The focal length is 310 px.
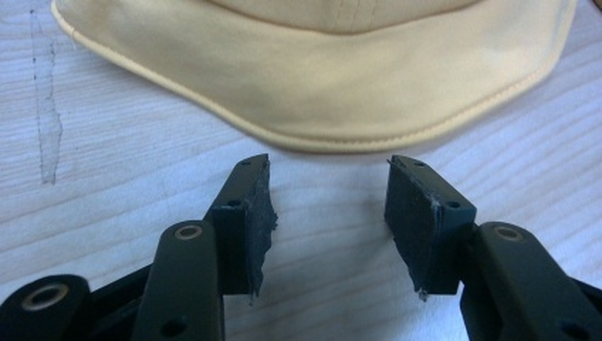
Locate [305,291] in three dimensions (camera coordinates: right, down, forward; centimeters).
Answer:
(0.2, 4.0, 10.1)

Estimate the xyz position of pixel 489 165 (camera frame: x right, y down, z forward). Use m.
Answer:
(0.072, -0.002, 0.118)

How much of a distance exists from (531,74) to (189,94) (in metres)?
0.14

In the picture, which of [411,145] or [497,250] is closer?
[497,250]

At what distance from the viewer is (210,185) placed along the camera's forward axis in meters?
0.12

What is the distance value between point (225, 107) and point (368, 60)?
2.21 inches

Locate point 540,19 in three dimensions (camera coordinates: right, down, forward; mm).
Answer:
(99, -63, 126)

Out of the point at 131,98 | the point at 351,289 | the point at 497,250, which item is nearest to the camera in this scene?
the point at 497,250

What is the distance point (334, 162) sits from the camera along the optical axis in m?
0.12

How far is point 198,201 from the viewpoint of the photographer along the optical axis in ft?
0.37

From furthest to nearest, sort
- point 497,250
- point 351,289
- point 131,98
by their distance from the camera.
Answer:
point 131,98, point 351,289, point 497,250

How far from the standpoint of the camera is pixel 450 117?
116 mm

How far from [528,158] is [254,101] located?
107 mm

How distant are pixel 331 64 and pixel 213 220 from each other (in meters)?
0.06

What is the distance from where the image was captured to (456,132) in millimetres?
123

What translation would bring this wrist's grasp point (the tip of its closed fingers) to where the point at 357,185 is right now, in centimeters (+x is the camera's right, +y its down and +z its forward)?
(1.1, -0.2, 0.1)

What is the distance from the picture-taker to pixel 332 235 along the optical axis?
108mm

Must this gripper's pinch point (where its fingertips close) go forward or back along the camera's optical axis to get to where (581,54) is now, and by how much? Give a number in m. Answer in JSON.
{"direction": "forward", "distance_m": 0.024}

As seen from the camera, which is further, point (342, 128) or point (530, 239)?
point (342, 128)

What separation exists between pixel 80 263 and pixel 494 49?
0.555 feet

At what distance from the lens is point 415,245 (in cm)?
7.9

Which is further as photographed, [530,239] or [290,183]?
[290,183]

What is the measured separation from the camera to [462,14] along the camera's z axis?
0.11m

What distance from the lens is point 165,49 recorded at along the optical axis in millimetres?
108

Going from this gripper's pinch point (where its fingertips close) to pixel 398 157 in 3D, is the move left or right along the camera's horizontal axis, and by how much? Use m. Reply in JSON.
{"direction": "right", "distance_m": 0.022}

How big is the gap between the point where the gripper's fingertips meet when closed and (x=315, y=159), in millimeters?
13

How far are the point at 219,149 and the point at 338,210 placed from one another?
51 millimetres
